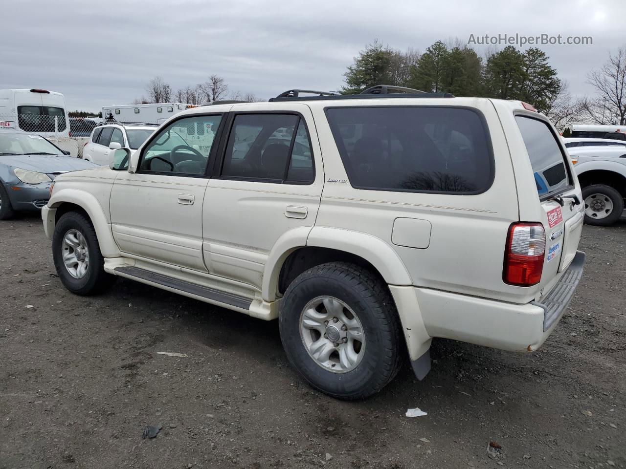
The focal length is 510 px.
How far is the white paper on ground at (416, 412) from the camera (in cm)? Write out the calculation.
Edges: (405, 415), (426, 412)
True size ≈ 13.4 cm
Size in the image = √((426 − 405)² + (415 − 412)²) = 21 px
Depth = focal length × true size ÷ size in the image = 510 × 13.4 ÷ 21 = 325.4 cm
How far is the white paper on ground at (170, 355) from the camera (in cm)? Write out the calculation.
Edges: (156, 352), (187, 356)
True size ≈ 23.9 cm
Size in the image = √((187 − 156)² + (356 − 352)²) = 31 px
Depth = focal length × true size ÷ size in the image = 510 × 23.9 ÷ 31 = 393.2 cm
